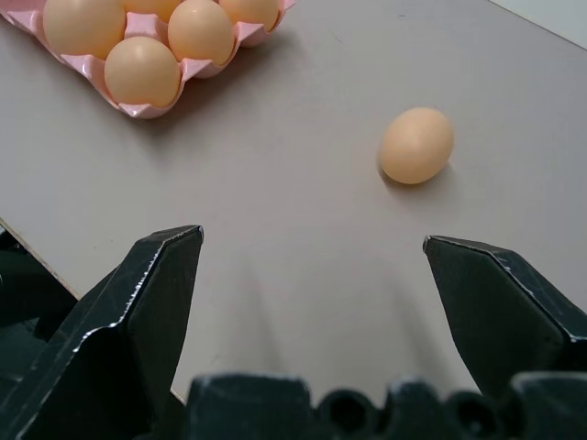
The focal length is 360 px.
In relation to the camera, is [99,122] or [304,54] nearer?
[99,122]

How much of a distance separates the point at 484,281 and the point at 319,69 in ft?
0.692

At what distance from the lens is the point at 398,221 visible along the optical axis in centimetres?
19.4

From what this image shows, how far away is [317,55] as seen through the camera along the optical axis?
0.840ft

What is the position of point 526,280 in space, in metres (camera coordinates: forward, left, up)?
(0.067, -0.044, -0.011)

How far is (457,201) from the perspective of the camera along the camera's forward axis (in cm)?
20.4

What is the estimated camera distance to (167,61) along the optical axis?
0.642ft

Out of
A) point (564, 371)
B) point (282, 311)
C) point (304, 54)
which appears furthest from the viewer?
point (304, 54)

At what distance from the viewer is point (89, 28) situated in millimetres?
199

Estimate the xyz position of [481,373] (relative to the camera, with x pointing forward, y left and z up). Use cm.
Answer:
(7.7, -4.1, -3.3)

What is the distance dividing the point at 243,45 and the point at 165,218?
13.7cm

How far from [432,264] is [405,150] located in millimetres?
104

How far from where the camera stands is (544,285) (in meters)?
0.066

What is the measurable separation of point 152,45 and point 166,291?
0.566ft

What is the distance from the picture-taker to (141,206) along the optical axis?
0.612ft

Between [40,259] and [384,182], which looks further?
[384,182]

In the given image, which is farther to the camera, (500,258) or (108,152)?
(108,152)

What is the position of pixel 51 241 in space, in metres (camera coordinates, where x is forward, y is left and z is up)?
(0.174, 0.115, -0.011)

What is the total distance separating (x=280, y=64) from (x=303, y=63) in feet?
0.053

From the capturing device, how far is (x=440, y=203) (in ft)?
0.663

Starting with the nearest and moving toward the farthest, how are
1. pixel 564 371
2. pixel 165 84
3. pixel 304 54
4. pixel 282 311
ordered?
pixel 564 371, pixel 282 311, pixel 165 84, pixel 304 54

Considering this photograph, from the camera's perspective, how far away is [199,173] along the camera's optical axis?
7.86 inches

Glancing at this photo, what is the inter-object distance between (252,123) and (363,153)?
0.070m
